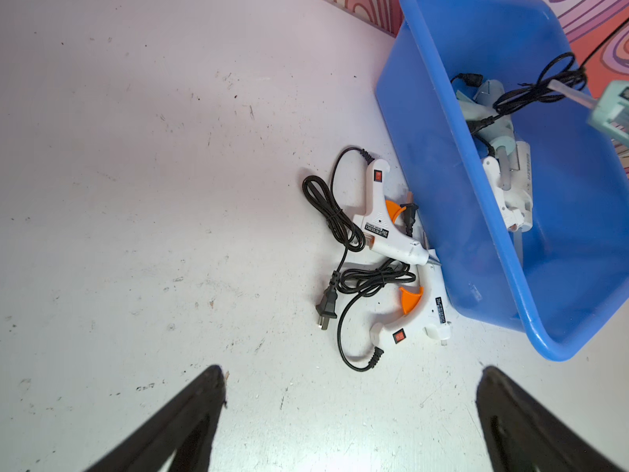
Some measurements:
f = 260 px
How much lateral travel brings the tool tip in line with the white glue gun at (x=389, y=241)? Reply in plain English. -> The arm's lateral step to align the jaws with the white glue gun at (x=389, y=241) is 0.046 m right.
What advance is still needed to bring the fingertips level with the white glue gun at (x=389, y=241)? Reply in plain English. -> The remaining forward travel before the fingers are even with the white glue gun at (x=389, y=241) is 0.207 m.
